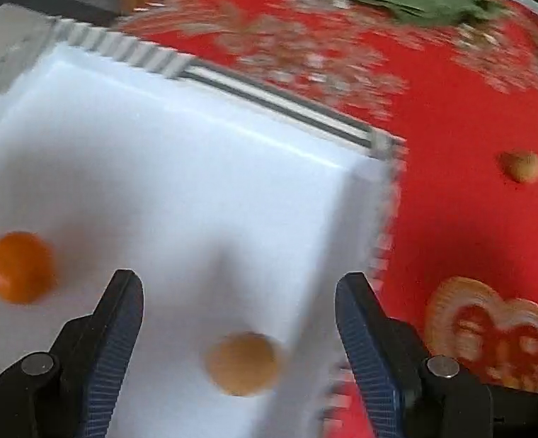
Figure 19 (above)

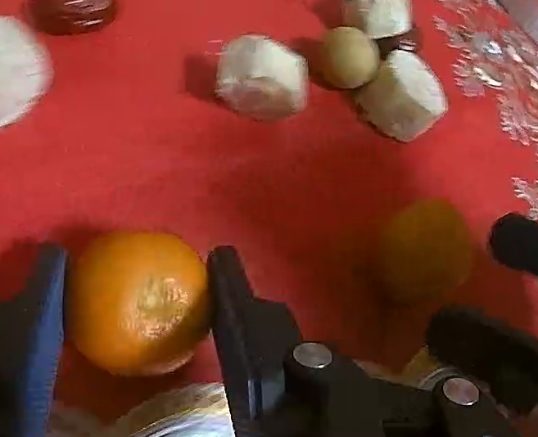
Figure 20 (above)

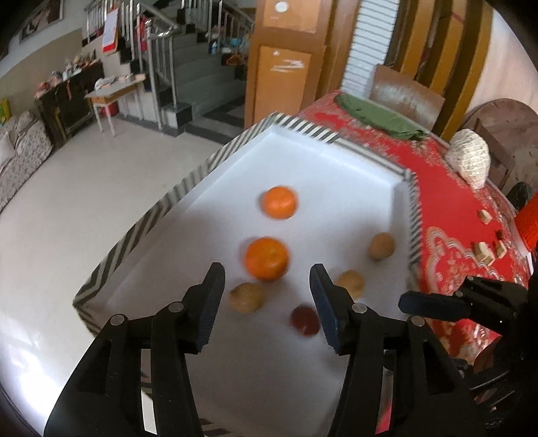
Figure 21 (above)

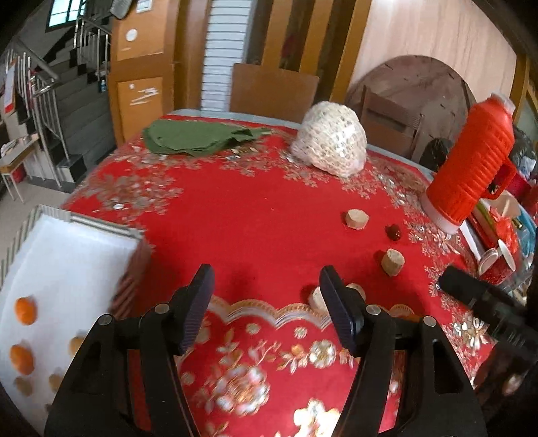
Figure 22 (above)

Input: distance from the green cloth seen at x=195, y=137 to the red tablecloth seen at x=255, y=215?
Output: 21.4 cm
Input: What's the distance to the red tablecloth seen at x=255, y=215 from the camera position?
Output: 26.9 cm
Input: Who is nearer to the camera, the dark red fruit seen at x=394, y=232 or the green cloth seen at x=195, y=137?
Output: The dark red fruit
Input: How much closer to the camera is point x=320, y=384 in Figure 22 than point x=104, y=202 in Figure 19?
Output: 7.2 cm
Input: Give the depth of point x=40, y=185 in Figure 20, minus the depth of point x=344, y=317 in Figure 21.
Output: 5.8 cm
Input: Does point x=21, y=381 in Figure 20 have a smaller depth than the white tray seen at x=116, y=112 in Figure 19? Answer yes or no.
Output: Yes
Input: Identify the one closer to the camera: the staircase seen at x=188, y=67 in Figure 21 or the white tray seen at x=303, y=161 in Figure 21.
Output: The white tray
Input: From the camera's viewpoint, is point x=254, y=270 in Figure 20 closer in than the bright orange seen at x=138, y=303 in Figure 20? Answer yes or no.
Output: No
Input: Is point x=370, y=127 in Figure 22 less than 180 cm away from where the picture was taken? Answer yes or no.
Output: Yes
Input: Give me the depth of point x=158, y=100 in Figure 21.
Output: 149.6 cm
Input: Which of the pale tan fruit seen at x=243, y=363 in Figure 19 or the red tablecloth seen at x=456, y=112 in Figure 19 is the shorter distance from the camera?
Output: The pale tan fruit
